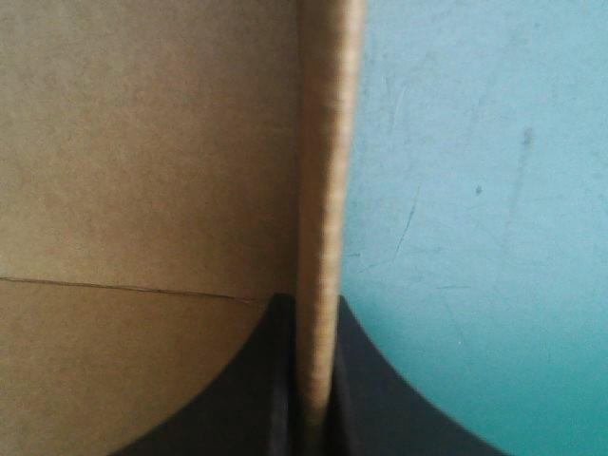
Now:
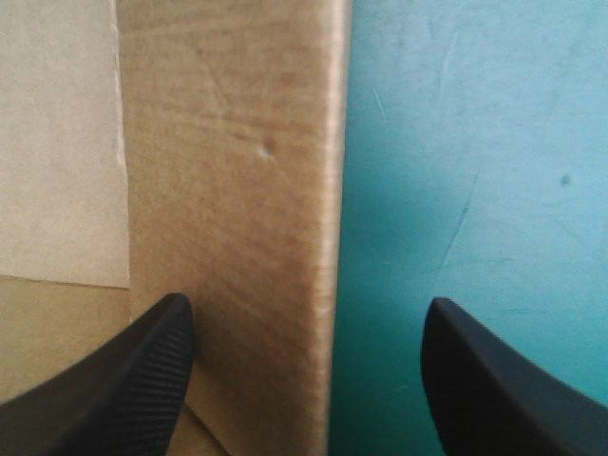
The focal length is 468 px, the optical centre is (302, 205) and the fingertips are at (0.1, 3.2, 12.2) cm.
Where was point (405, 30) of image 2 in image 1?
[368, 83]
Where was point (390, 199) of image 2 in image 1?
[359, 206]
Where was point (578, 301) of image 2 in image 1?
[489, 277]
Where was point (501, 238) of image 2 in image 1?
[436, 233]
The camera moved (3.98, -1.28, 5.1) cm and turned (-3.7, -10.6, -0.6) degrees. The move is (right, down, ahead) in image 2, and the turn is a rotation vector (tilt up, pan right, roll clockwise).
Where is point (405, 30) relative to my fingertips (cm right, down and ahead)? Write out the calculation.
Same point in image 1: (368, 83)
Lens distortion: small
With the camera's turn undone = (368, 83) rotated by (3.7, 10.6, 0.6) degrees = (464, 45)
Parallax in x = 464 − 405 = 59 px
Pixels from centre = 464 − 302 = 162 px
Depth = (focal length × move right − pixels from centre × move ahead) ÷ parallax = (468 × 3.98 − 162 × 5.1) ÷ 59 = (1862.64 − 826.2) ÷ 59 = 1036.44 ÷ 59 = 17.6 cm
Right of the camera = (x − centre x) × depth ÷ focal length = (405 − 302) × 17.6 ÷ 468 = 3.9 cm
Down from the camera = (y − centre y) × depth ÷ focal length = (30 − 205) × 17.6 ÷ 468 = -6.6 cm
From the fingertips = (right, down, depth) − fingertips = (3.9, -6.6, 17.6) − (0.1, 3.2, 12.2) = (3.8, -9.8, 5.4) cm
Between the fingers? no
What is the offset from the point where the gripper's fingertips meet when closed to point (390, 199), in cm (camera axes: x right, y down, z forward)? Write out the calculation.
Same point in image 1: (359, 206)
Lens distortion: small
With the camera's turn undone = (359, 206) rotated by (3.7, 10.6, 0.6) degrees = (450, 176)
Parallax in x = 450 − 390 = 60 px
Pixels from centre = 450 − 302 = 148 px
Depth = (focal length × move right − pixels from centre × move ahead) ÷ parallax = (468 × 3.98 − 148 × 5.1) ÷ 60 = (1862.64 − 754.8) ÷ 60 = 1107.84 ÷ 60 = 18.5 cm
Right of the camera = (x − centre x) × depth ÷ focal length = (390 − 302) × 18.5 ÷ 468 = 3.5 cm
Down from the camera = (y − centre y) × depth ÷ focal length = (199 − 205) × 18.5 ÷ 468 = -0.2 cm
From the fingertips = (right, down, depth) − fingertips = (3.5, -0.2, 18.5) − (0.1, 3.2, 12.2) = (3.4, -3.4, 6.3) cm
Between the fingers? no
